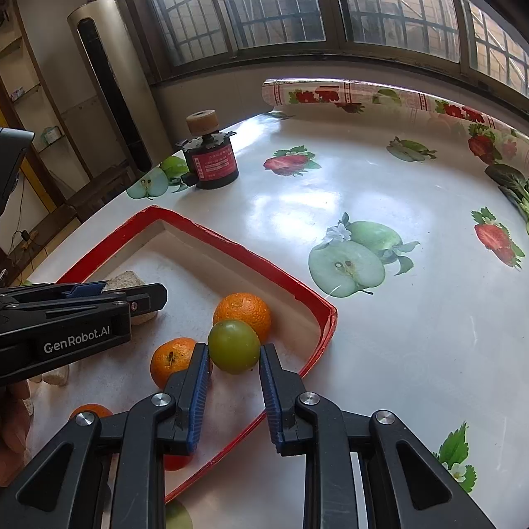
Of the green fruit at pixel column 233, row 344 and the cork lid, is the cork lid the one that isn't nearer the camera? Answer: yes
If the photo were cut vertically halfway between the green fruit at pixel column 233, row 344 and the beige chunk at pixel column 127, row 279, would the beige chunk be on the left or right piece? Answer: left
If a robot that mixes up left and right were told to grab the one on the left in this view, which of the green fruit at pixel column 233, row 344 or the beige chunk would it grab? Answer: the green fruit
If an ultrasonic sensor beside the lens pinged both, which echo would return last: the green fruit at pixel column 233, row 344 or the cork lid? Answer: the cork lid
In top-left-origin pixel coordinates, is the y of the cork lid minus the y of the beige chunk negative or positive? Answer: negative
